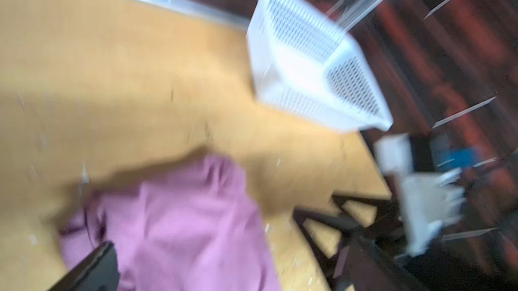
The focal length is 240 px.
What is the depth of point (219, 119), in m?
0.390
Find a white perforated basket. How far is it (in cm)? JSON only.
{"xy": [321, 68], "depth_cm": 68.2}
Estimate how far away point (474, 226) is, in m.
0.516
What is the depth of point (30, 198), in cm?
21.4
